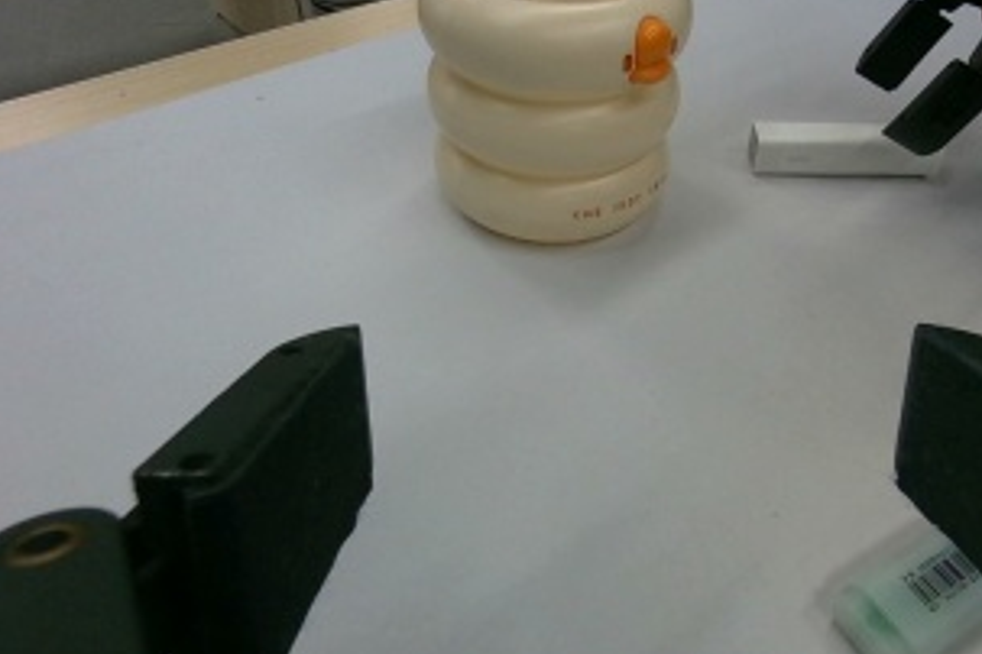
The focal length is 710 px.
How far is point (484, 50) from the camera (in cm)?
23.7
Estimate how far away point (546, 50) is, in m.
0.23
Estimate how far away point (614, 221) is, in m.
0.29
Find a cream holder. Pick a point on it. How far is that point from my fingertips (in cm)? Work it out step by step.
Where the fingertips would meet: at (639, 361), depth ≈ 11.4 cm
Cream holder: at (552, 89), depth ≈ 24.0 cm
Forward = object depth − fingertip depth = 24.0 − 11.4 = 12.6 cm
Right of the fingertips ≈ -1.9 cm
Down from the fingertips ≈ -8.5 cm
Total distance = √(forward² + right² + down²) = √(12.6² + (-1.9)² + (-8.5)²) = 15.3 cm
